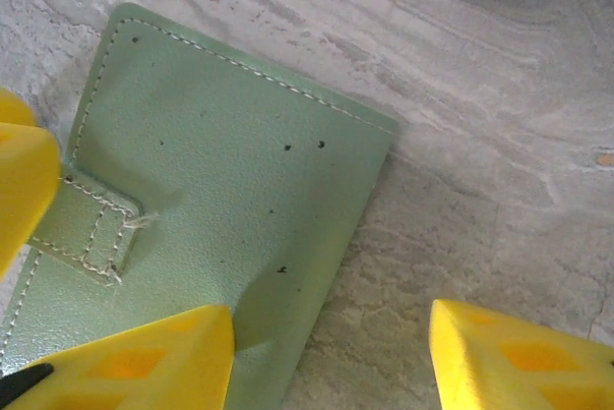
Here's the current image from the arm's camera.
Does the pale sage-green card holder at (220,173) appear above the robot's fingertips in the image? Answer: Yes
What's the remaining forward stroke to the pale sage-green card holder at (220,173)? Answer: Approximately 1.5 cm
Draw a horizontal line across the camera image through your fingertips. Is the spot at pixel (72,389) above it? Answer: No
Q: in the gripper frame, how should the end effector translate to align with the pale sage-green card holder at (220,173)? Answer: Left by 2.6 cm / up by 3.2 cm
